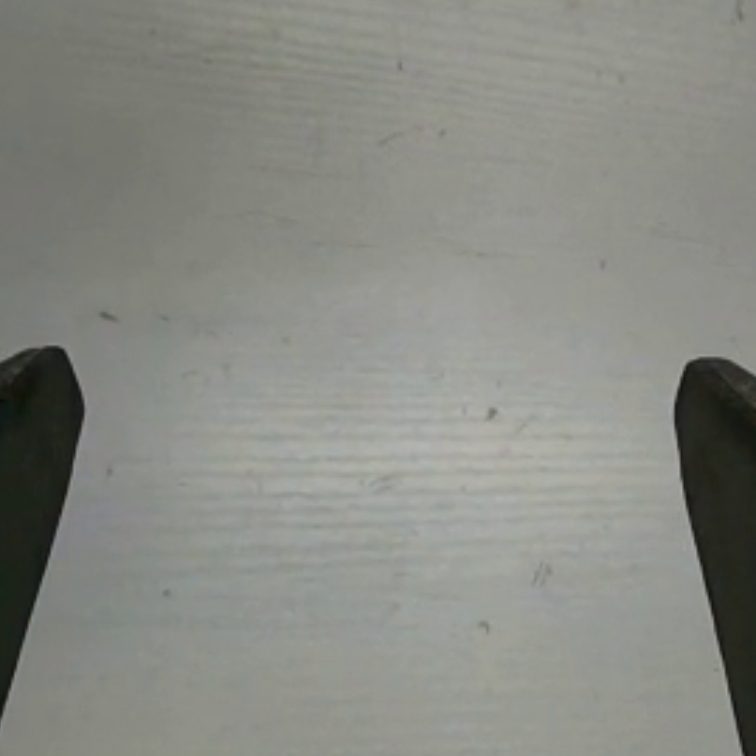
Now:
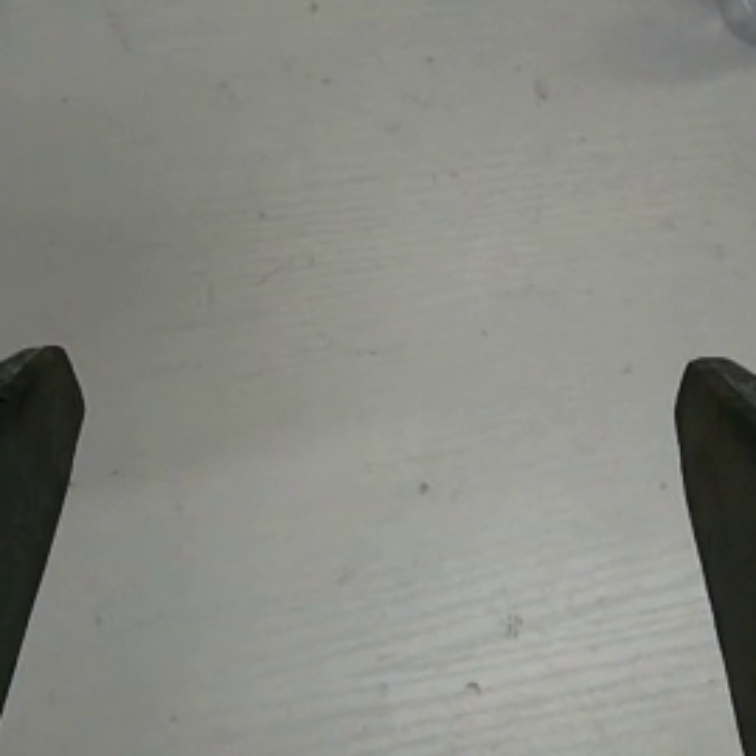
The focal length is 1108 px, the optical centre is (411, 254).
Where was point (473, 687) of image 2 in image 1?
[485, 627]
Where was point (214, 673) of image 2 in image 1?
[222, 555]
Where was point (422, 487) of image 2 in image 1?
[491, 412]
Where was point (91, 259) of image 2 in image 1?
[194, 66]
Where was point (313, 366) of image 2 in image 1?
[412, 253]
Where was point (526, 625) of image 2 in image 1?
[555, 576]
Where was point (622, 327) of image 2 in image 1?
[743, 293]
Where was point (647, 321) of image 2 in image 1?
out of view
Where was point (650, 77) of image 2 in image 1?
out of view
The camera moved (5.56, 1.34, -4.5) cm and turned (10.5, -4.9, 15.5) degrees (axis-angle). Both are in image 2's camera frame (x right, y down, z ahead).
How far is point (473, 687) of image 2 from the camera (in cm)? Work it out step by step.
Same point in image 1: (485, 627)
Lens distortion: small
With the camera's turn undone = (485, 627) rotated by (-10.5, 4.9, -15.5) degrees = (726, 824)
Disparity in x = 726 - 473 = 253 px
Pixels from centre = 726 - 411 = 315 px
Depth = (focal length × move right - pixels from centre × move ahead) / disparity = (1108 × 5.56 - 315 × (-4.5)) / 253 = (6160.48 - (-1417.5)) / 253 = 7577.98 / 253 = 30.0 cm
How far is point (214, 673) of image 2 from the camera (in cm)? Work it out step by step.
Same point in image 1: (222, 555)
Lens distortion: small
With the camera's turn undone = (222, 555) rotated by (-10.5, 4.9, -15.5) degrees = (428, 812)
Disparity in x = 428 - 214 = 214 px
Pixels from centre = 428 - 411 = 17 px
Depth = (focal length × move right - pixels from centre × move ahead) / disparity = (1108 × 5.56 - 17 × (-4.5)) / 214 = (6160.48 - (-76.5)) / 214 = 6236.98 / 214 = 29.1 cm
